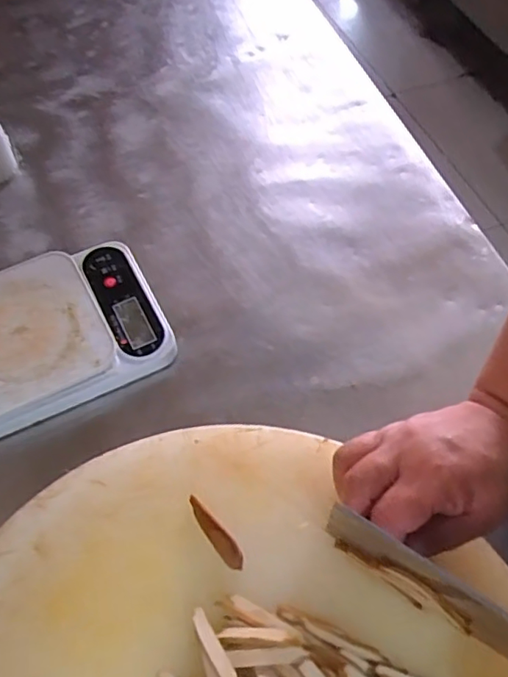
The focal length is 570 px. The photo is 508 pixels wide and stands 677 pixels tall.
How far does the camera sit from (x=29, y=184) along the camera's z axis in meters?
0.632

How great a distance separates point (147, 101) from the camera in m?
0.701

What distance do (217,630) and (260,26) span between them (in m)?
0.749

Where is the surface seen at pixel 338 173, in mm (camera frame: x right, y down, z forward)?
(93, -182, 644)

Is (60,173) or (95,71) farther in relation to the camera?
(95,71)

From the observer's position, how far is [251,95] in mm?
718

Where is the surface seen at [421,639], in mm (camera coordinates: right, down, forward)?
(104, 187, 351)

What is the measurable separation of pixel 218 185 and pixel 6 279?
0.825 ft

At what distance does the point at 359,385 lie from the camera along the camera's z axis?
505mm

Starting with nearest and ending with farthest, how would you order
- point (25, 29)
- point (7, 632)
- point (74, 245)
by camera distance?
point (7, 632) < point (74, 245) < point (25, 29)

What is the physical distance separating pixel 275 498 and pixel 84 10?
2.514 ft

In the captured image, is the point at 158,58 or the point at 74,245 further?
the point at 158,58

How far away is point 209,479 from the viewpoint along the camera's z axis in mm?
396

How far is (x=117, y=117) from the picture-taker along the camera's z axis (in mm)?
690

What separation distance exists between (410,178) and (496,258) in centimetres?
13.1

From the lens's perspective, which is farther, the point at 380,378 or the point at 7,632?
the point at 380,378

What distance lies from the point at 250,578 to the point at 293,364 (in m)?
0.204

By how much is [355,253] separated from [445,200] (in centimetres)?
13.1

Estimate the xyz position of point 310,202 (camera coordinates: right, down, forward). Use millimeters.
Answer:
(60, -146, 620)

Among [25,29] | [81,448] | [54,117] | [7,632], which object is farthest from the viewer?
[25,29]

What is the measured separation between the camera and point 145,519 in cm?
38.2

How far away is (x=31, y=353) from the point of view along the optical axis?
475 mm

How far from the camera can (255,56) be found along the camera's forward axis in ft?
2.510
